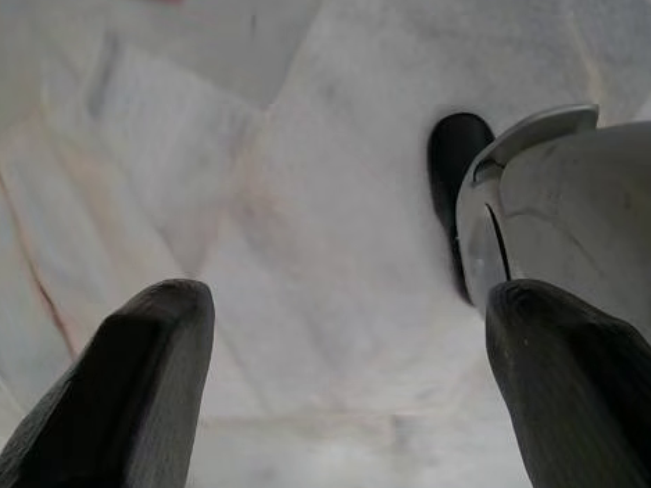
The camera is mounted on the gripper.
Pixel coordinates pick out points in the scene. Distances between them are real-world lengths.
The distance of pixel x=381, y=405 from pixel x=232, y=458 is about 8.2 inches.
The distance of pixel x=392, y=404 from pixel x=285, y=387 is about 5.1 inches.
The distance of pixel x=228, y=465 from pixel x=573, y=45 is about 24.6 inches.
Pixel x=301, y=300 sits 25.6 inches from the camera.
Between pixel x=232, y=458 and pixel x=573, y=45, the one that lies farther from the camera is pixel x=232, y=458.
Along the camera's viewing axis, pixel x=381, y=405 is 26.1 inches out.
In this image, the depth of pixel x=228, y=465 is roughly 28.0 inches.
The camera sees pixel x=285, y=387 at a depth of 26.6 inches.
